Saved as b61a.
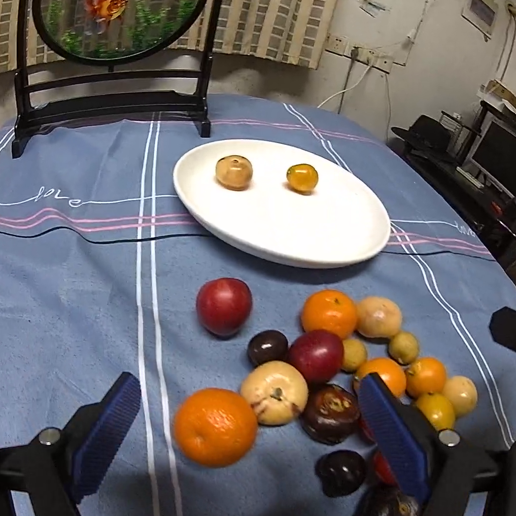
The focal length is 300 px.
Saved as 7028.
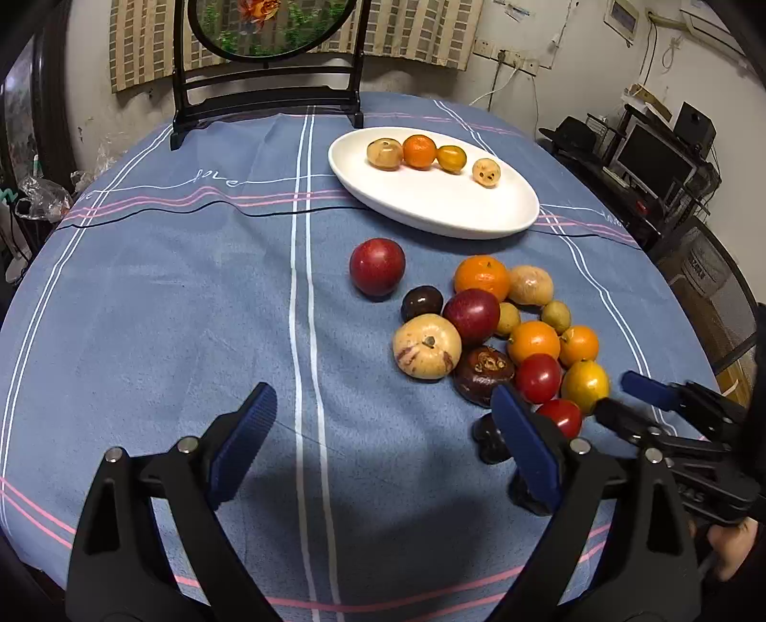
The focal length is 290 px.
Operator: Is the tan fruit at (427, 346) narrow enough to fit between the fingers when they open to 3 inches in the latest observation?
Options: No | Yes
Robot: Yes
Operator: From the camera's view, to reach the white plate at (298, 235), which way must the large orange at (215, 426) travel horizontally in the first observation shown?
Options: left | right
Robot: right
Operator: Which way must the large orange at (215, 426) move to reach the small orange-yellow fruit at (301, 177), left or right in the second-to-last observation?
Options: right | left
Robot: right
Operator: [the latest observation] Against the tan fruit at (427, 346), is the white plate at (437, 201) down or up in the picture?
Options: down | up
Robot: up
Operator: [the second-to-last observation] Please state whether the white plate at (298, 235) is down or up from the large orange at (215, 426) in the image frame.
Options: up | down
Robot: up
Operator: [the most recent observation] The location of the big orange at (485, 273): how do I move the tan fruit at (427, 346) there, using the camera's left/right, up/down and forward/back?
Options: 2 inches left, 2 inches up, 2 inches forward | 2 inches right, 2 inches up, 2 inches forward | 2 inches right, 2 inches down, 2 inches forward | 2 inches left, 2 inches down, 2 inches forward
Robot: 2 inches right, 2 inches up, 2 inches forward
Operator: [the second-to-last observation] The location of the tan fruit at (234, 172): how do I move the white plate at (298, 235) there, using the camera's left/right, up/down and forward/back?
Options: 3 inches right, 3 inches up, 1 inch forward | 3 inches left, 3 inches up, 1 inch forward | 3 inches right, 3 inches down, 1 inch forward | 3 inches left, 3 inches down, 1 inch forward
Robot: 3 inches left, 3 inches up, 1 inch forward
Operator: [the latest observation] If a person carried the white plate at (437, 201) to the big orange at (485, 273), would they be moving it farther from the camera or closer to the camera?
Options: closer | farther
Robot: closer
